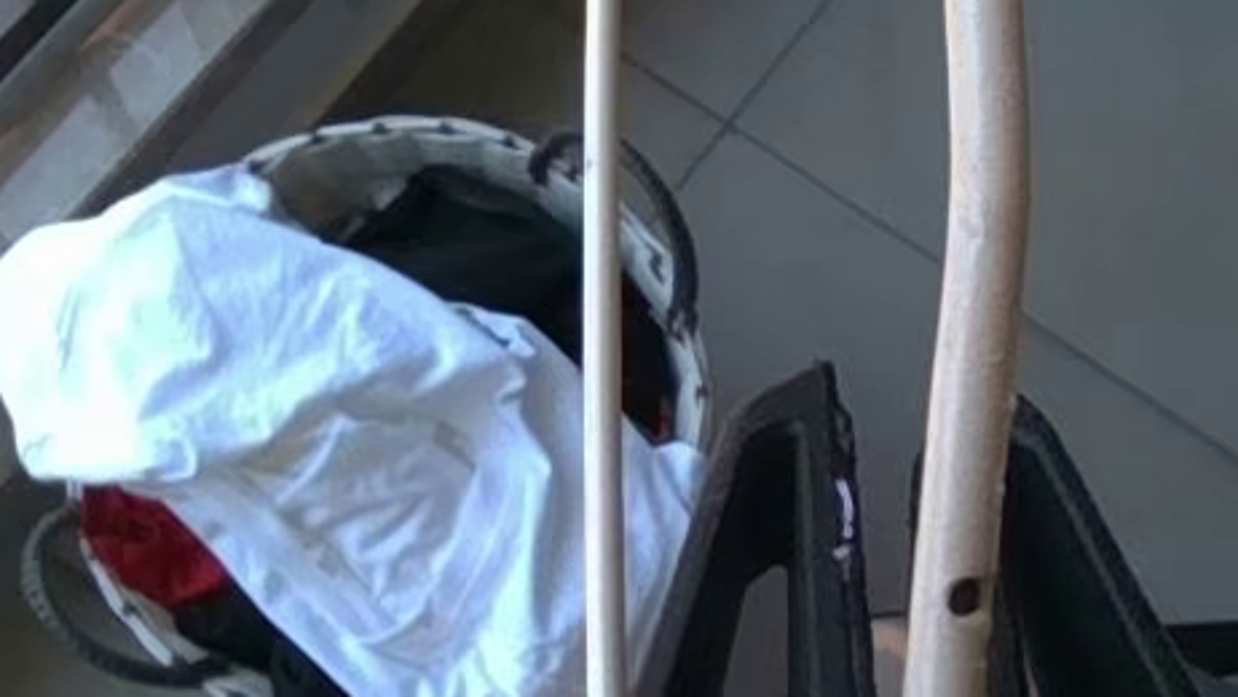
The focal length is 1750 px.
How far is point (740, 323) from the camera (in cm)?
139.3
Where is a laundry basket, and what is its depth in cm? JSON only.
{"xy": [336, 170], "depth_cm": 105.3}
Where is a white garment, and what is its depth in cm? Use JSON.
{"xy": [242, 376], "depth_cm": 90.5}
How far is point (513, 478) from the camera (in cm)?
96.1
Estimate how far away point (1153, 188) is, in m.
1.452
